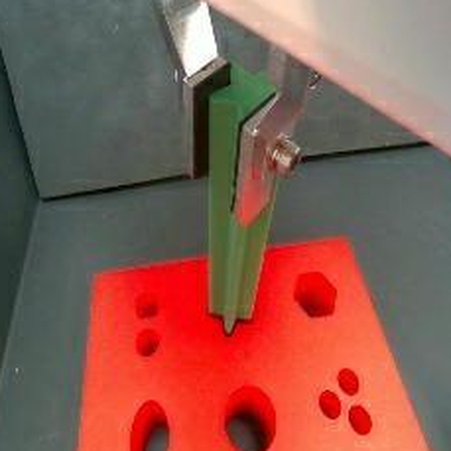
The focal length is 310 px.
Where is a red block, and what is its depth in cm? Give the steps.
Location: (316, 367)
Edges: (87, 367), (394, 367)
Apparent size = 394 - 87 = 307 px
Physical size ≈ 22.7 cm
Distance = focal length × physical size / apparent size = 310 × 22.7 / 307 = 22.9 cm
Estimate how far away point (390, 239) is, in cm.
34.1
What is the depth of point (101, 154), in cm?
38.1
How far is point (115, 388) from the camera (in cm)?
22.3
